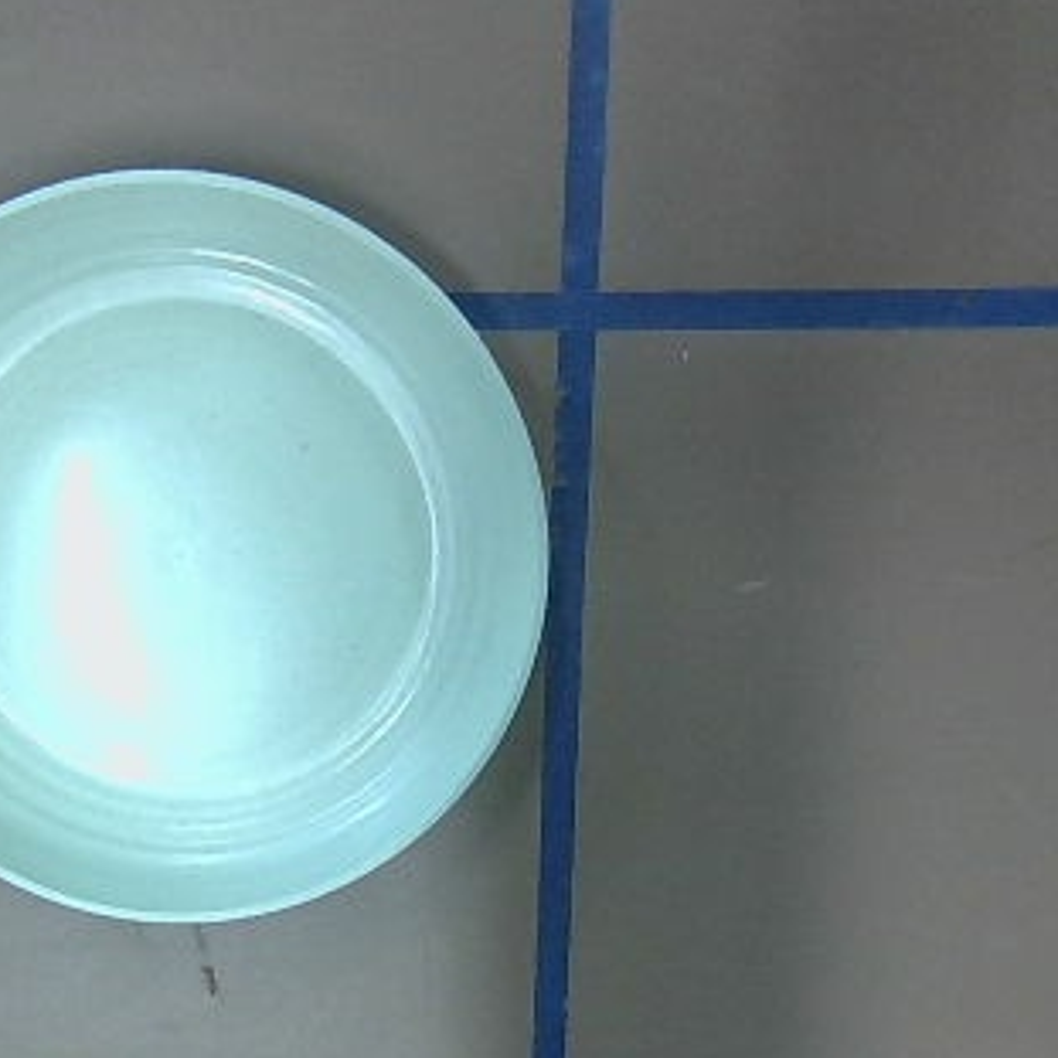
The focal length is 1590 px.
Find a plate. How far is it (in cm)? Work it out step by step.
Location: (168, 491)
Endpoints: (170, 171), (170, 920)
Apparent size = 920 - 171 = 749 px
Real size ≈ 19.7 cm
Depth = focal length · real size / apparent size = 1590 · 19.7 / 749 = 41.8 cm
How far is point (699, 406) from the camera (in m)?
0.426
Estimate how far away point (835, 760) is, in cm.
45.2
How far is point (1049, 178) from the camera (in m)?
0.407
